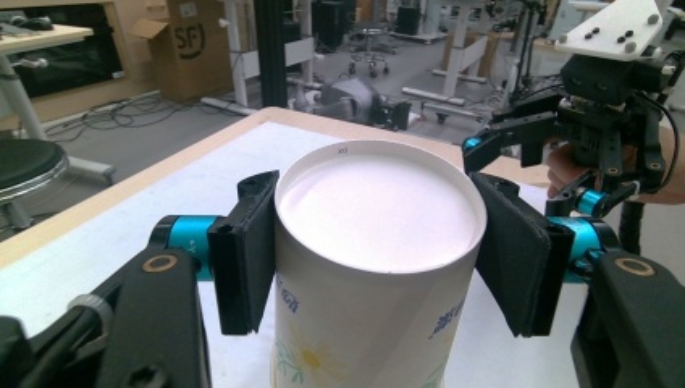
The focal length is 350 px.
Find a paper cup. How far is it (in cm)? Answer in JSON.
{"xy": [382, 207], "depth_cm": 9.6}
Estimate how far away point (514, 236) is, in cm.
8.2
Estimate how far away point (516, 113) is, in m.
0.299
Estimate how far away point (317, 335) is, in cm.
8.9
